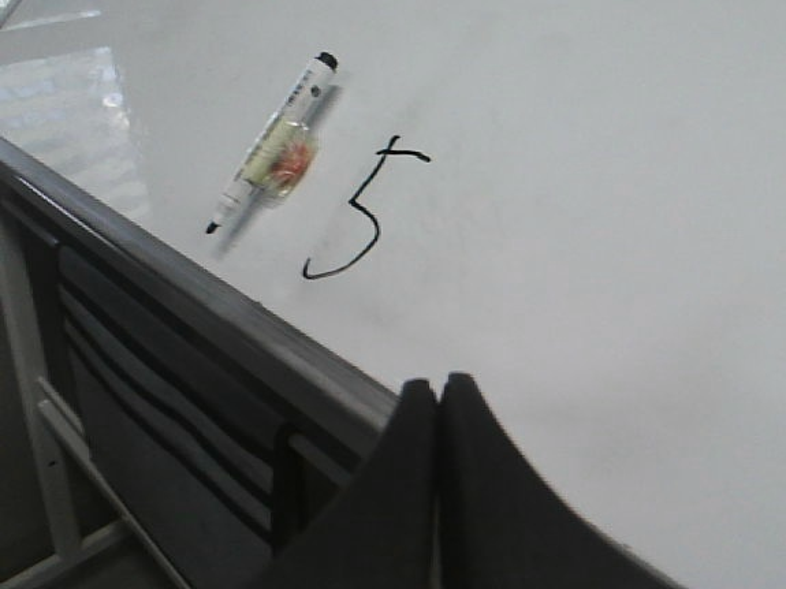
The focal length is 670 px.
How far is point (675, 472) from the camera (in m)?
0.249
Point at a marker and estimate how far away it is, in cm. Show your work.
Position in the image: (310, 86)
Edges: (215, 230), (331, 55)
Size in the image = √((331 − 215)² + (230 − 55)²) = 210 px
Physical size ≈ 13.5 cm
Depth = focal length × physical size / size in the image = 670 × 13.5 / 210 = 43.1 cm
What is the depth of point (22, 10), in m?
0.748
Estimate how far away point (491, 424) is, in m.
0.095
